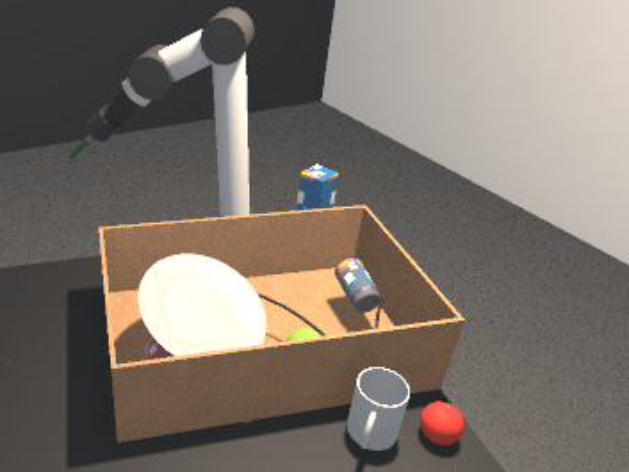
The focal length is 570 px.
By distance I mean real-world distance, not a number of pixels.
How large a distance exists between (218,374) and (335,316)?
1.336 ft

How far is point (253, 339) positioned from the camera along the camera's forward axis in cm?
107.7

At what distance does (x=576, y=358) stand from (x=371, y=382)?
197.5 cm

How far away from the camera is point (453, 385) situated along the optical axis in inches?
95.95

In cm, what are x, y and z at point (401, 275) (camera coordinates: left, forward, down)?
(-17.4, 121.2, 8.1)

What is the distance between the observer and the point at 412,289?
46.41 inches

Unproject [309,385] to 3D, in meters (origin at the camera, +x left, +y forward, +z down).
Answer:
(0.012, 1.000, 0.258)

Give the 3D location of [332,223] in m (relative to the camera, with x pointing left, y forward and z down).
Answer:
(-0.038, 1.334, -0.027)

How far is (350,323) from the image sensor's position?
1.250 metres

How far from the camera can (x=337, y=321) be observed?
1.249m

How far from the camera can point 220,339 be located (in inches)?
41.27

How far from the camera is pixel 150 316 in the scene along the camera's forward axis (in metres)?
0.993

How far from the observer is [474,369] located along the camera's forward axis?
2535 mm

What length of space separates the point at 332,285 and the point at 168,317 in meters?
0.450

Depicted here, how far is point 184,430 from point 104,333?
291 millimetres

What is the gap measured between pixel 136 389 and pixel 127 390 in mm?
14

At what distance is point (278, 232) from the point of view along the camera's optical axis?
1.294 metres

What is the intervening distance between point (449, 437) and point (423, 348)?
0.487 feet
